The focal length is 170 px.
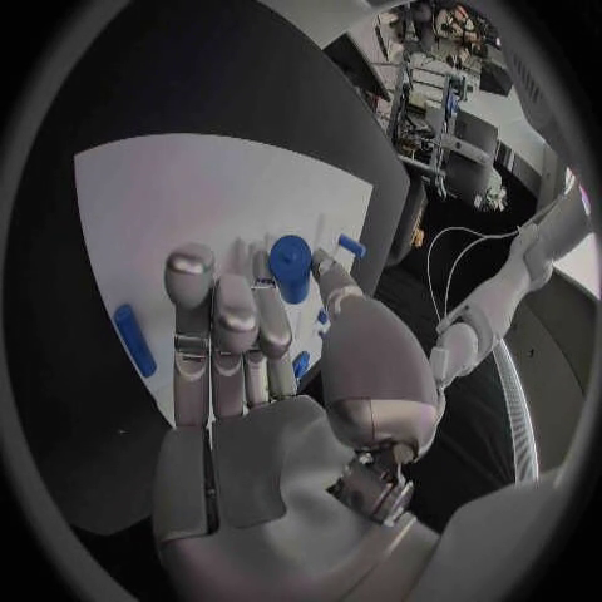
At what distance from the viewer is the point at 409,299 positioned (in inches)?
79.12

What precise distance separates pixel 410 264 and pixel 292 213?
332.1 cm

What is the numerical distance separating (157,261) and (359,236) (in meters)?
0.329

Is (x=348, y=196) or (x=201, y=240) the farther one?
(x=348, y=196)

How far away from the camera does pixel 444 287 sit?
227.0cm

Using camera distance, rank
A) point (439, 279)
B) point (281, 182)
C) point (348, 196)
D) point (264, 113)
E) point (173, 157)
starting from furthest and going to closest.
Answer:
1. point (439, 279)
2. point (348, 196)
3. point (281, 182)
4. point (264, 113)
5. point (173, 157)

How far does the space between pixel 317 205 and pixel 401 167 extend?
0.409 metres

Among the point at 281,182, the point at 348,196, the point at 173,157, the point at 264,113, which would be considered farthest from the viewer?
the point at 348,196

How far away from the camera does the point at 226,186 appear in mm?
106

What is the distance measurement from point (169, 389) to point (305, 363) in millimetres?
261

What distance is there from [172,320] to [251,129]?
0.137 metres

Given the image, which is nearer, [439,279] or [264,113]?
[264,113]

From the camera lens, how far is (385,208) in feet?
1.292

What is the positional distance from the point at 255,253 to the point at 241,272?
0.062 ft

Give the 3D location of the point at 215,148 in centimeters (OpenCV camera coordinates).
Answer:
(-5.4, -8.2, 8.7)

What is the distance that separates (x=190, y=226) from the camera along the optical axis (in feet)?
0.324

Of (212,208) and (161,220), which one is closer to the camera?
(161,220)

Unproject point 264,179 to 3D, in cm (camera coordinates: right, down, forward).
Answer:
(-2.7, -8.0, 12.5)

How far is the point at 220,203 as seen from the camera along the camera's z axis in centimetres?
10.8

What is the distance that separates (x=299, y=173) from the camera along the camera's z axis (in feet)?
0.482

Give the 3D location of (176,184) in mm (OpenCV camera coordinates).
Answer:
(-75, -58, 80)

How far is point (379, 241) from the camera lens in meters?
0.465

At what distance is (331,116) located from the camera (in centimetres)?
14.4
